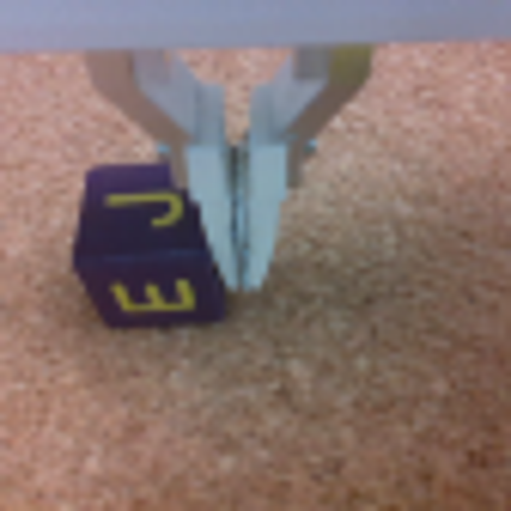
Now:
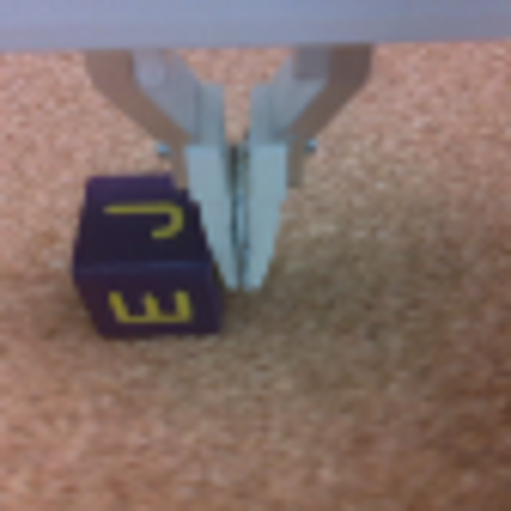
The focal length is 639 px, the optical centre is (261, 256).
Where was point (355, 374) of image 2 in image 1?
[140, 362]
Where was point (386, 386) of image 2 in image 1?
[167, 373]
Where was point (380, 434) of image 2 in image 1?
[152, 421]
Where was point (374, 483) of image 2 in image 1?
[137, 468]
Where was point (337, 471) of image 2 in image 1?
[104, 458]
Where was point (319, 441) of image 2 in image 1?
[92, 429]
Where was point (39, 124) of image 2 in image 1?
out of view
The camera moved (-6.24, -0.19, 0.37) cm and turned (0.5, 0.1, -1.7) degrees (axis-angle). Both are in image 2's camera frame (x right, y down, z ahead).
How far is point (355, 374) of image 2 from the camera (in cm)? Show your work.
Same point in image 1: (140, 362)
Lens distortion: small
Without the rotation = (140, 362) rotated by (-0.5, -0.1, 1.7) degrees = (135, 364)
Shift in x = 135 - 355 = -220 px
Pixels from centre = 135 - 261 = -126 px
Depth = (focal length · move right - pixels from centre · move ahead) / shift = (639 · (-6.24) - (-126) · 0.37) / (-220) = (-3987.36 - (-46.62)) / (-220) = -3940.74 / (-220) = 17.9 cm
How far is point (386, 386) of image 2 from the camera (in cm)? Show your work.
Same point in image 1: (167, 373)
Lens distortion: small
Without the rotation = (167, 373) rotated by (-0.5, -0.1, 1.7) degrees = (162, 376)
Shift in x = 162 - 386 = -224 px
Pixels from centre = 162 - 261 = -99 px
Depth = (focal length · move right - pixels from centre · move ahead) / shift = (639 · (-6.24) - (-99) · 0.37) / (-224) = (-3987.36 - (-36.63)) / (-224) = -3950.73 / (-224) = 17.6 cm
